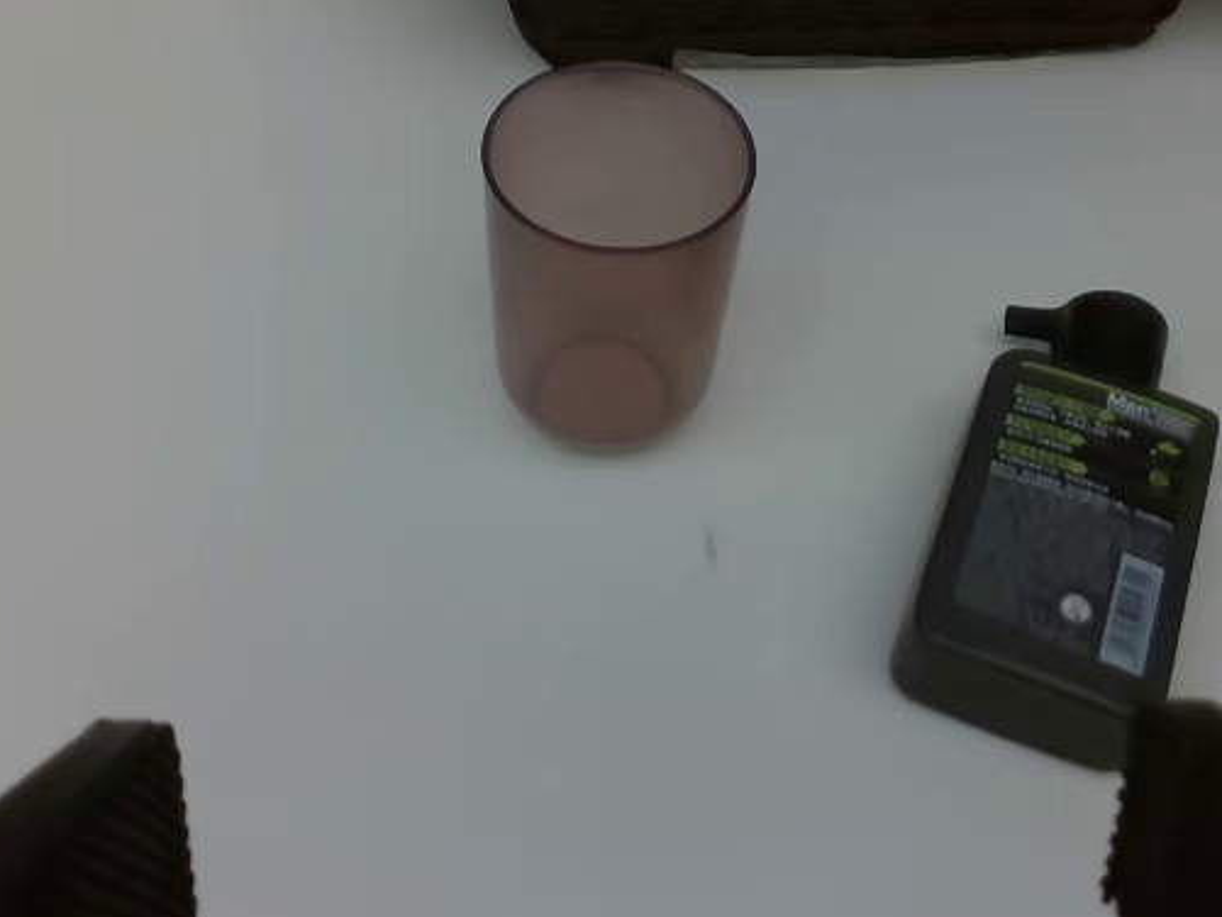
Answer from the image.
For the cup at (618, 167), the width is 63 millimeters.
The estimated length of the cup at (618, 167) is 107 millimeters.
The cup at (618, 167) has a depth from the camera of 413 millimeters.
